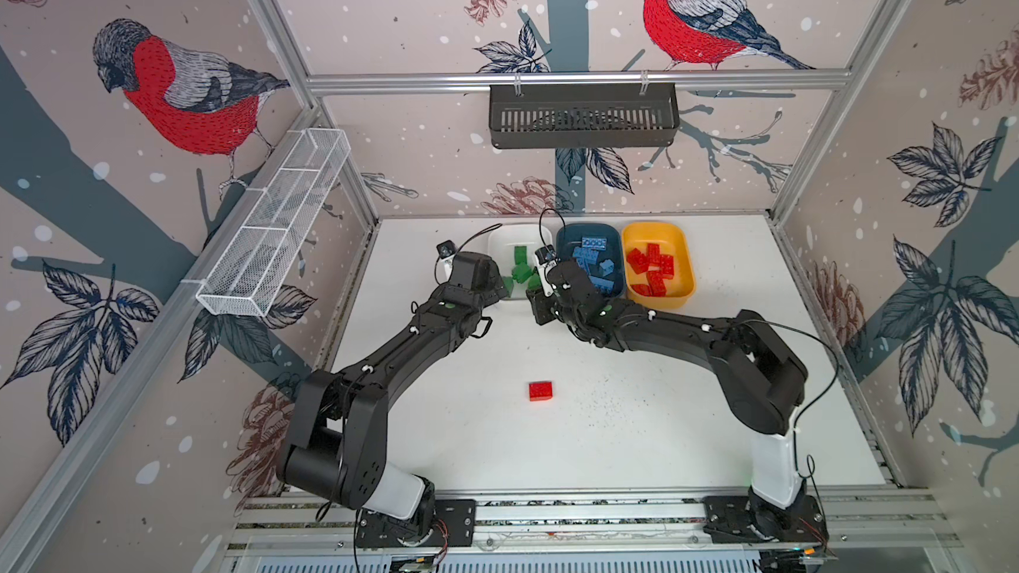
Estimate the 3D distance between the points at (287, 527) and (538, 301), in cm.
59.7
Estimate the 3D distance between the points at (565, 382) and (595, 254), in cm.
35.4
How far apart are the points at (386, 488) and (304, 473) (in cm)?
13.7
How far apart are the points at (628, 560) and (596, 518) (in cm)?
8.0
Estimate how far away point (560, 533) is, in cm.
73.9
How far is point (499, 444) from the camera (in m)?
0.846
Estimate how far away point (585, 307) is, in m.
0.721
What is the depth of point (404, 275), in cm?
111.4
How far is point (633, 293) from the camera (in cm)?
99.4
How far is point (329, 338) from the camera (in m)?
1.046
